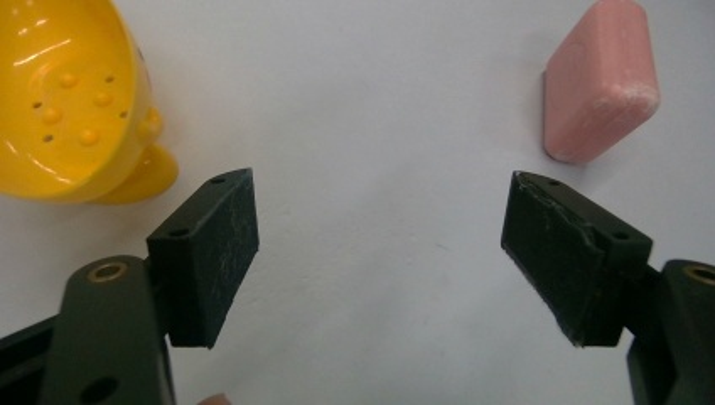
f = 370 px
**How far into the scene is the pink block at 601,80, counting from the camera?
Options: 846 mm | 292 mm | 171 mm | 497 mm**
171 mm

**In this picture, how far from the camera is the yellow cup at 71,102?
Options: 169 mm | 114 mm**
169 mm

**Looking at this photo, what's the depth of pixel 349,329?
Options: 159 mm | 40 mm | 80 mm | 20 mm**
159 mm

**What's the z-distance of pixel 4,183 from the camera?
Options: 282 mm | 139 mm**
139 mm

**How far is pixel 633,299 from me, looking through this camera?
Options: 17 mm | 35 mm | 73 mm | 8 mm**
73 mm

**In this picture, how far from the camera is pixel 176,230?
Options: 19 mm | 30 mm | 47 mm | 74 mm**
74 mm

